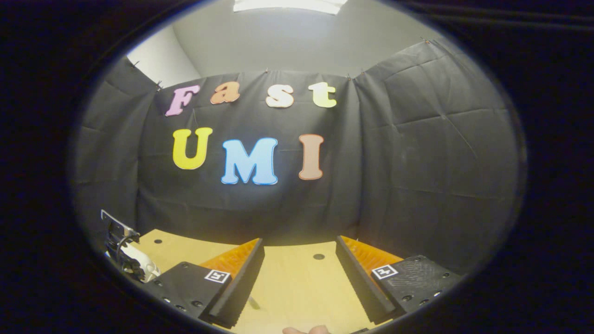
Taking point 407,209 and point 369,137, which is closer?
point 407,209

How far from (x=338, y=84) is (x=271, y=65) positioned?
5.548 ft

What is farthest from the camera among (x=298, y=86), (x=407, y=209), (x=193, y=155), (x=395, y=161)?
(x=298, y=86)

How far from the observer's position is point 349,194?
3.034ft

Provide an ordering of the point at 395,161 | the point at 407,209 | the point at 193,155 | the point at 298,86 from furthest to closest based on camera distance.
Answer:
the point at 298,86 → the point at 193,155 → the point at 395,161 → the point at 407,209

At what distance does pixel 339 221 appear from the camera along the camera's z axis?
88.5 cm

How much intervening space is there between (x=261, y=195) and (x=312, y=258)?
0.51 meters

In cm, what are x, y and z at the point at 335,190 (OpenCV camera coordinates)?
(24.0, 14.3, 92.2)

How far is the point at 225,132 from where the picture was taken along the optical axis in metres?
0.94

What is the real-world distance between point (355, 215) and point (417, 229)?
1.502 feet

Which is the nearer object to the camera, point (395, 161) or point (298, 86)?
point (395, 161)

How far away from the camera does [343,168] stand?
0.96 meters

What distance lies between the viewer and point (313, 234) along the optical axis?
33.67 inches

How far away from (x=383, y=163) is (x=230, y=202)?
3.186ft

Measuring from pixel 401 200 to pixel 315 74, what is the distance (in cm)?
145.0

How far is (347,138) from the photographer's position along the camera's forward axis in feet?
3.30

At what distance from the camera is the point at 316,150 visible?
97.3 centimetres

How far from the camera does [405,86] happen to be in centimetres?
62.2

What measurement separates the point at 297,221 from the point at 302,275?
1.433ft

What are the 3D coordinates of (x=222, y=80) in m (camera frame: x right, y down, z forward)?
(-0.674, -0.925, 0.989)

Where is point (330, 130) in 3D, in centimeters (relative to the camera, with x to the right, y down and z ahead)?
(24.2, -33.3, 104.0)

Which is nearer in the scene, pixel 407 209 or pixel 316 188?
pixel 407 209

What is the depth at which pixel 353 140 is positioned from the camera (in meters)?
1.01
